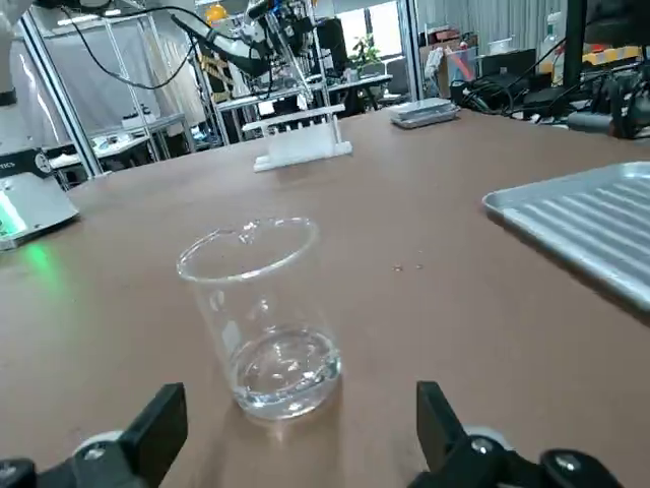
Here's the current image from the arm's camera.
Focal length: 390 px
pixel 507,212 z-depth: 40 centimetres
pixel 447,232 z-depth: 40 centimetres
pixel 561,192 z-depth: 42 centimetres
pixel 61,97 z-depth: 123 centimetres
